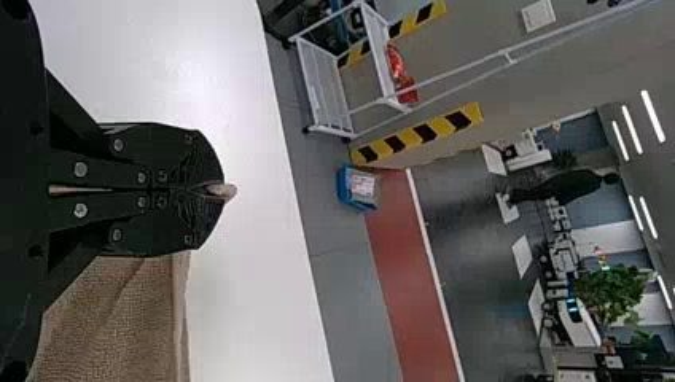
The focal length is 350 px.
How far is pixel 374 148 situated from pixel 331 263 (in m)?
0.747

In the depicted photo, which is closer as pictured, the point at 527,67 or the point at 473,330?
the point at 527,67

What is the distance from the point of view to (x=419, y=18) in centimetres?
190.7

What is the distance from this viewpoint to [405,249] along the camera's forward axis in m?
2.491

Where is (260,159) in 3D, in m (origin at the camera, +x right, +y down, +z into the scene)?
(-0.084, -0.032, 0.374)

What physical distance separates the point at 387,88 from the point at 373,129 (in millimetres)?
364

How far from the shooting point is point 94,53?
10.23 inches

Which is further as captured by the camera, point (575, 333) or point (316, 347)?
point (575, 333)

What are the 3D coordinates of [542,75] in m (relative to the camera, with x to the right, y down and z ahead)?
(0.940, -0.524, 1.572)

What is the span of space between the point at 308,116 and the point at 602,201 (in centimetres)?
1333.0

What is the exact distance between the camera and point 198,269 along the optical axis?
28.3 centimetres

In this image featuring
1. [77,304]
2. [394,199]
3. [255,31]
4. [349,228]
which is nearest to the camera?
[77,304]

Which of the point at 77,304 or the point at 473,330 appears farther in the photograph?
the point at 473,330

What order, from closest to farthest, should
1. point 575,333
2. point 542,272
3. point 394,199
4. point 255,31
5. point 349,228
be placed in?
point 255,31, point 349,228, point 394,199, point 575,333, point 542,272

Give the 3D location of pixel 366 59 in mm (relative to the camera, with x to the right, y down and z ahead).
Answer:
(177, -786, 2082)

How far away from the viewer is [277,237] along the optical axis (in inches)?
14.33

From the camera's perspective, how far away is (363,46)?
209.6 centimetres

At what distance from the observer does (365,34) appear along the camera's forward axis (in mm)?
2148

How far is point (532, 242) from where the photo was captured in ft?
25.480

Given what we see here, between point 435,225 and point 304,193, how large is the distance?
1791 millimetres

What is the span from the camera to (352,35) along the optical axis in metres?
2.174

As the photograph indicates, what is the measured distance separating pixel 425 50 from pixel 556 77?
0.664 meters

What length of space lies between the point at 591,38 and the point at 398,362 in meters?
1.890
